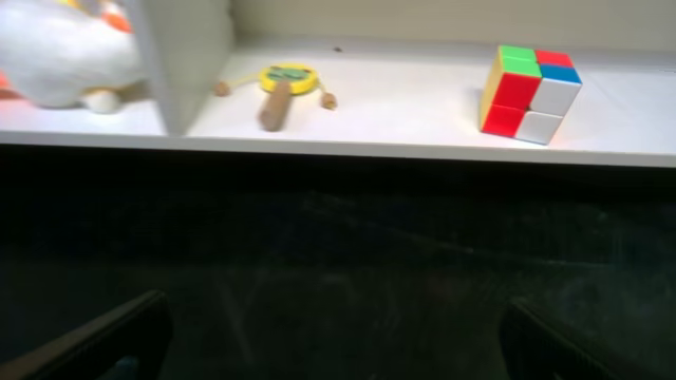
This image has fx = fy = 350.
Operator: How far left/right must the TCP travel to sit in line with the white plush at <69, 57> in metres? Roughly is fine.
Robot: 0.18m to the left
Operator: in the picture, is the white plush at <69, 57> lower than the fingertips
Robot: No
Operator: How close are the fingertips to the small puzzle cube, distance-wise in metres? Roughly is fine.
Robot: 0.21m
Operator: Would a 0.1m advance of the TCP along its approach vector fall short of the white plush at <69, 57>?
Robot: Yes
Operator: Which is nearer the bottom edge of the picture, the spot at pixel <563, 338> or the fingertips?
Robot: The spot at pixel <563, 338>
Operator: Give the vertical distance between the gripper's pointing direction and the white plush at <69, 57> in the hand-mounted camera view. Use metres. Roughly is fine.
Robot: 0.04m up
